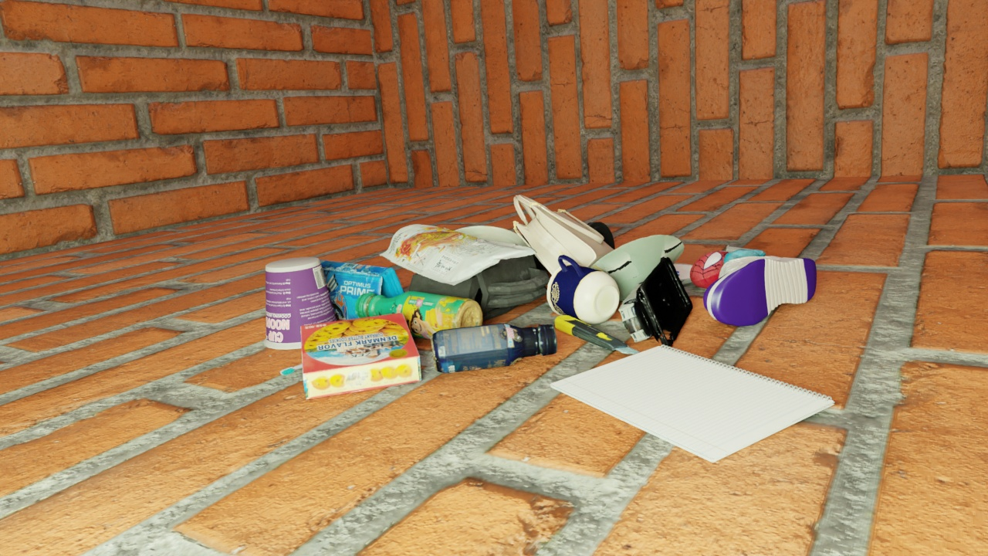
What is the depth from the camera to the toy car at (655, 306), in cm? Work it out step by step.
Edges: (682, 282), (633, 339)
Physical size across the view ≈ 10.8 cm
Size in pixels = √((682 - 633)² + (339 - 282)²) = 75 px
Focal length ≈ 710 px
Depth = focal length × physical size / size in pixels = 710 × 10.8 / 75 = 102.2 cm
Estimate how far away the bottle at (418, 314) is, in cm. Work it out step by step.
Edges: (355, 306), (482, 323)
Physical size across the view ≈ 19.2 cm
Size in pixels = √((482 - 355)² + (323 - 306)²) = 128 px
Depth = focal length × physical size / size in pixels = 710 × 19.2 / 128 = 106.5 cm
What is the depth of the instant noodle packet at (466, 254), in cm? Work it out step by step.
Edges: (381, 254), (534, 252)
Physical size across the view ≈ 24.1 cm
Size in pixels = √((534 - 381)² + (254 - 252)²) = 153 px
Depth = focal length × physical size / size in pixels = 710 × 24.1 / 153 = 111.8 cm
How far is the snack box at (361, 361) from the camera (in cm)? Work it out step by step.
Edges: (302, 363), (416, 347)
Physical size across the view ≈ 15.1 cm
Size in pixels = √((416 - 302)² + (363 - 347)²) = 115 px
Depth = focal length × physical size / size in pixels = 710 × 15.1 / 115 = 93.2 cm
